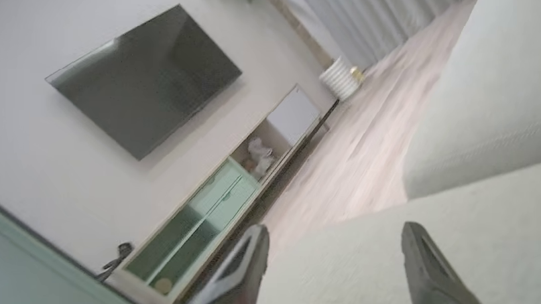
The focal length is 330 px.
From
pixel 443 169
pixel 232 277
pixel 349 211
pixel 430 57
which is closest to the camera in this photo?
pixel 232 277

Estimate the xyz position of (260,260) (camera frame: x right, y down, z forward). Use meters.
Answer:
(-0.003, 0.032, 0.094)

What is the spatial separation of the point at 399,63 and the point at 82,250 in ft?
9.252

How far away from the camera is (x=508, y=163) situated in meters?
0.402

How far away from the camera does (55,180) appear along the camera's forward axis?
91.26 inches

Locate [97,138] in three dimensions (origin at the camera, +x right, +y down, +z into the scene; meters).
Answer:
(-1.159, -0.072, 2.512)

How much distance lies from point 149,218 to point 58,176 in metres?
0.587

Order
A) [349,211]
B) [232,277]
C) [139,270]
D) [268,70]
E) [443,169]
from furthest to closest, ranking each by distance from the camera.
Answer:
[268,70]
[139,270]
[349,211]
[443,169]
[232,277]

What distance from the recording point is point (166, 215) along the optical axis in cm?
247.6

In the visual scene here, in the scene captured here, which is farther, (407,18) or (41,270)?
(407,18)

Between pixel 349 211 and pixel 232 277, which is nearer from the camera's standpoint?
pixel 232 277

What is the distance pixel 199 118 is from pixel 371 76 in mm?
1840

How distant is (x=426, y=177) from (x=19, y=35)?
289.4 cm

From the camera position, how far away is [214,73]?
2996 millimetres

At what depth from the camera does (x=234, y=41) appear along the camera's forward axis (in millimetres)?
3331

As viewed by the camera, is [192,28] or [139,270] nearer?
[139,270]

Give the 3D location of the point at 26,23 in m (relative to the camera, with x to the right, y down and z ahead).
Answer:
(-1.609, -0.838, 2.612)

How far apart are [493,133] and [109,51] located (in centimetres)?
275.4

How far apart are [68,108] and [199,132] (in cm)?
84.9

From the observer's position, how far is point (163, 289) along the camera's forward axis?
2085mm

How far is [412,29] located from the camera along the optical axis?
3.582 m

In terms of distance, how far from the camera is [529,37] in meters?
0.491

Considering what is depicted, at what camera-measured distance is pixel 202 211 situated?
92.03 inches
